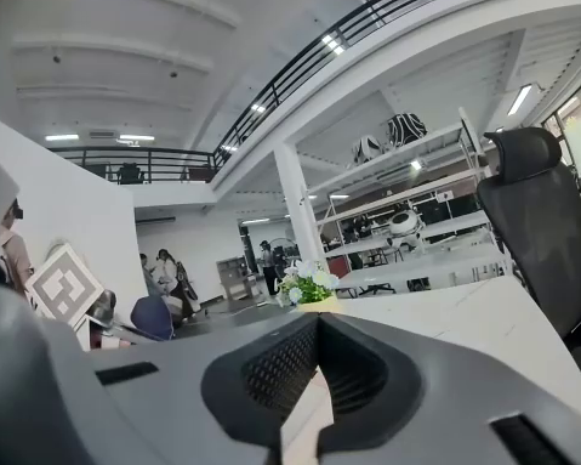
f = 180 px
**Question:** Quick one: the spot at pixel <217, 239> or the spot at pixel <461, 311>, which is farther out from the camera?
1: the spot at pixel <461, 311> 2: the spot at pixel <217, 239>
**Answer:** 2

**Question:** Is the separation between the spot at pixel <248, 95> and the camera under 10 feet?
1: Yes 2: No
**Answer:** 2

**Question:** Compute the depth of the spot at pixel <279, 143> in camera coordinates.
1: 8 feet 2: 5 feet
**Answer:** 1

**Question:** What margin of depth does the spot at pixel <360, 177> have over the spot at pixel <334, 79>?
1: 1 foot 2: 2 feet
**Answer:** 2

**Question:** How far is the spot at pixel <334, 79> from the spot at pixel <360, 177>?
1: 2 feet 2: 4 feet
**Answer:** 2

